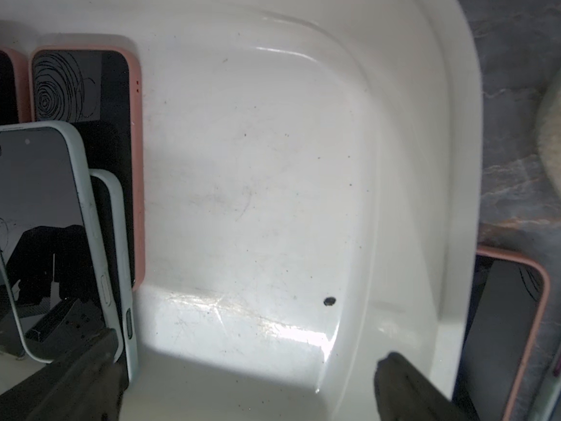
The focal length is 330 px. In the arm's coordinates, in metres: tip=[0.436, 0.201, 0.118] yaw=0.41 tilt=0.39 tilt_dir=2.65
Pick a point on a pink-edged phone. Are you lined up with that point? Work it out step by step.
Pink-edged phone: pixel (85, 82)
Going straight down, the gripper lands at: (295, 248)
Offset right in the image: about -0.128 m
Offset up in the image: about 0.092 m
Image right, in the arm's axes = (cos(yaw), sin(yaw)) = (cos(0.41), sin(0.41)) = (0.917, 0.399)
Image up, in the arm's axes = (-sin(yaw), cos(yaw)) = (-0.399, 0.917)
Move = offset right * image right + offset up * image up = -0.128 * (0.917, 0.399) + 0.092 * (-0.399, 0.917) = (-0.154, 0.033) m
Goal = tip + move = (0.436, 0.201) + (-0.154, 0.033) = (0.282, 0.234) m
Length of the move = sqrt((-0.154)^2 + 0.033^2) = 0.157 m
Lined up (within 0.02 m)? 0.157 >= 0.02, so no
